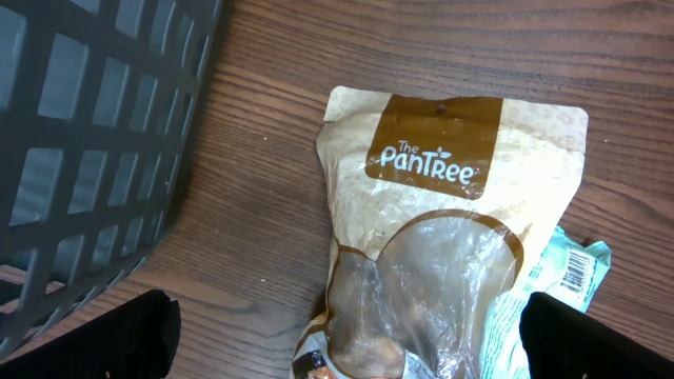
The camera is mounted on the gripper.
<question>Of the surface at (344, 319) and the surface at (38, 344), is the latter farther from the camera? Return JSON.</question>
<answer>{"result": true}</answer>
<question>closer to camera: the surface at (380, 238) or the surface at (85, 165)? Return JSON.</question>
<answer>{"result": "surface at (85, 165)"}</answer>
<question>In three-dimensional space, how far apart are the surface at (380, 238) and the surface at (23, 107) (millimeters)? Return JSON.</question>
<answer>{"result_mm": 162}</answer>
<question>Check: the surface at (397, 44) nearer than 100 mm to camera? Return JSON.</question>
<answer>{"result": false}</answer>
